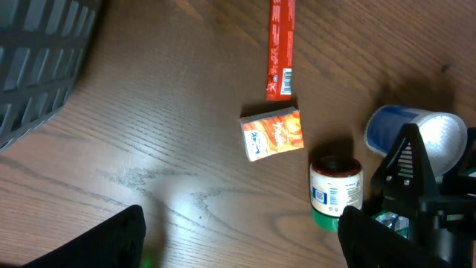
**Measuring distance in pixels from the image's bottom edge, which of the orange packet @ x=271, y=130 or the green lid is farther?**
the orange packet

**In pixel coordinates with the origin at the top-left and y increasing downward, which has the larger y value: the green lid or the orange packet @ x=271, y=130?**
the green lid

